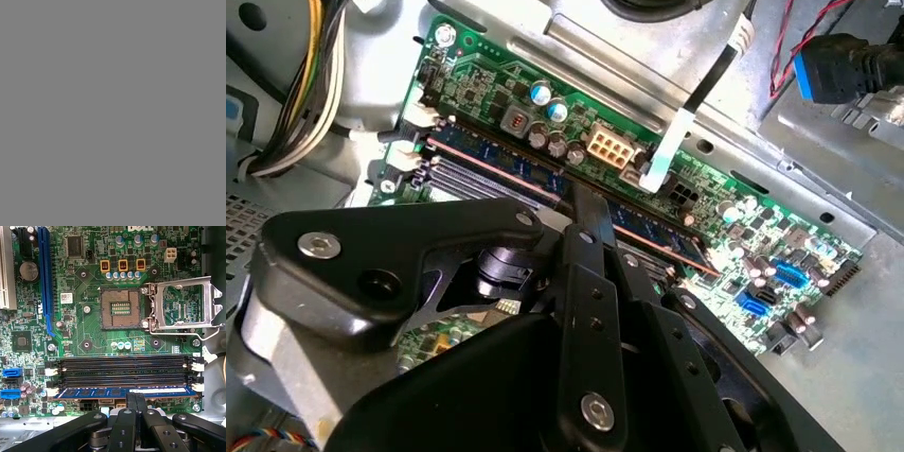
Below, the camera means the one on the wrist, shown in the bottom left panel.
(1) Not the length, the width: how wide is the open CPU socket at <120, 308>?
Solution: 40 mm.
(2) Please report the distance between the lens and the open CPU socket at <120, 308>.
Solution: 198 mm.
